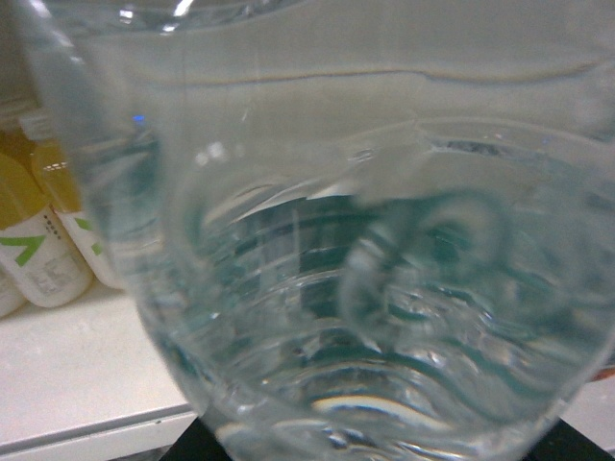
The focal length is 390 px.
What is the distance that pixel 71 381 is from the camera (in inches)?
12.77

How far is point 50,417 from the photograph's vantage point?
0.978 ft

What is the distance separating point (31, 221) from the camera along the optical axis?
0.350m

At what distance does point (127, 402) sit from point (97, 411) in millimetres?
23

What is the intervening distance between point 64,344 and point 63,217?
0.398 ft

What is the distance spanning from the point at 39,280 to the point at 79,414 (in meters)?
0.146

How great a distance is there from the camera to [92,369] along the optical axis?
1.091 ft

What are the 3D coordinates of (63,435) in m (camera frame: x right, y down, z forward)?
(-0.190, 0.149, 0.288)

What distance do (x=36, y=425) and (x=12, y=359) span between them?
9.9 cm

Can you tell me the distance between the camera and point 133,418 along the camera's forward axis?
0.289 m

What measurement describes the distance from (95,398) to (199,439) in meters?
0.288

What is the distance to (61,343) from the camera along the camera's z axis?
36.5 cm

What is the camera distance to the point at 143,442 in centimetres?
28.7

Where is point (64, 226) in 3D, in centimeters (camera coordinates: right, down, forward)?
(-23.4, -1.3, 35.5)

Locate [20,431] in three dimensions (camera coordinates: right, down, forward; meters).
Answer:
(-0.225, 0.147, 0.292)

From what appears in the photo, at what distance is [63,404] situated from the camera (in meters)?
0.306

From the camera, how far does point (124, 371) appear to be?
32.5cm

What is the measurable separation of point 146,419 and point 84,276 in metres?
0.187
